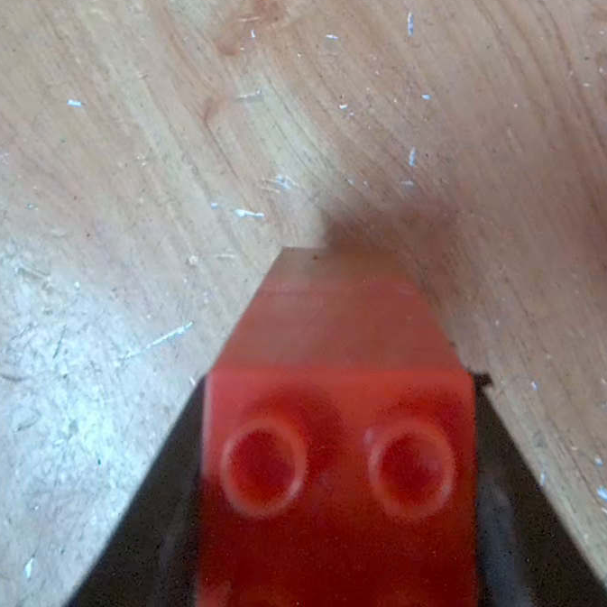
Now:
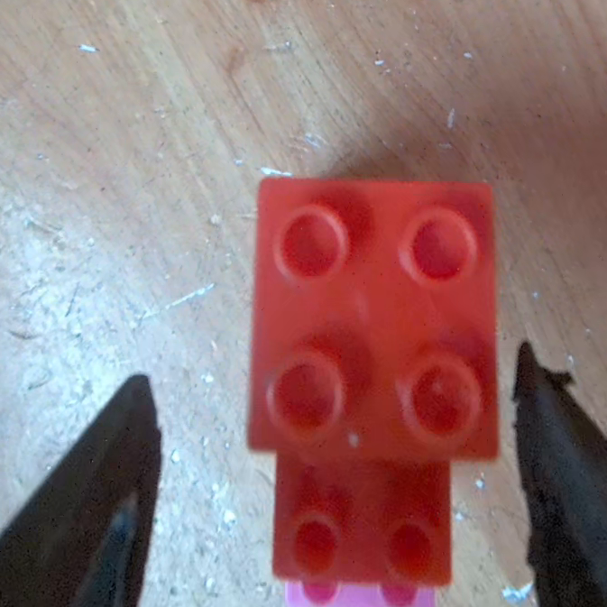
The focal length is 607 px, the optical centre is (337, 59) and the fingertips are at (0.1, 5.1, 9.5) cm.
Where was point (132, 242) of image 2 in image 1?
[115, 284]
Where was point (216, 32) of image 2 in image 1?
[192, 84]
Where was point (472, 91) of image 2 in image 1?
[431, 130]
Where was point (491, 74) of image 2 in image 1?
[448, 113]
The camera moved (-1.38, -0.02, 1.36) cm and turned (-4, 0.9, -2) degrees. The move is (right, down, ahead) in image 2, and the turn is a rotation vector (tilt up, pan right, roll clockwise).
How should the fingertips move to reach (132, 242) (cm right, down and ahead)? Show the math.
In image 1: (115, 284)
Lens distortion: small
With the camera's turn undone = (115, 284) rotated by (4, -0.9, 2) degrees = (102, 230)
Parallax in x = 102 - 132 = -30 px
Pixels from centre = 102 - 337 = -235 px
Depth = (focal length · move right - pixels from centre · move ahead) / parallax = (607 · (-1.38) - (-235) · 1.36) / (-30) = (-837.66 - (-319.6)) / (-30) = -518.06 / (-30) = 17.3 cm
Right of the camera ≈ -5.8 cm
Down from the camera ≈ 4.9 cm
Offset = (right, down, depth) - fingertips = (-5.8, 4.9, 17.3) - (0.1, 5.1, 9.5) = (-5.9, -0.2, 7.8) cm
Would the fingertips close on that exact spot? no
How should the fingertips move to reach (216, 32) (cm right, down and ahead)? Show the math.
In image 1: (192, 84)
Lens distortion: small
With the camera's turn undone = (192, 84) rotated by (4, -0.9, 2) degrees = (182, 36)
Parallax in x = 182 - 216 = -34 px
Pixels from centre = 182 - 337 = -155 px
Depth = (focal length · move right - pixels from centre · move ahead) / parallax = (607 · (-1.38) - (-155) · 1.36) / (-34) = (-837.66 - (-210.8)) / (-34) = -626.86 / (-34) = 18.4 cm
Right of the camera = (x - centre x) · depth / focal length = (216 - 337) · 18.4 / 607 = -3.7 cm
Down from the camera = (y - centre y) · depth / focal length = (32 - 59) · 18.4 / 607 = -0.8 cm
Offset = (right, down, depth) - fingertips = (-3.7, -0.8, 18.4) - (0.1, 5.1, 9.5) = (-3.8, -5.9, 8.9) cm
Would the fingertips close on that exact spot? no
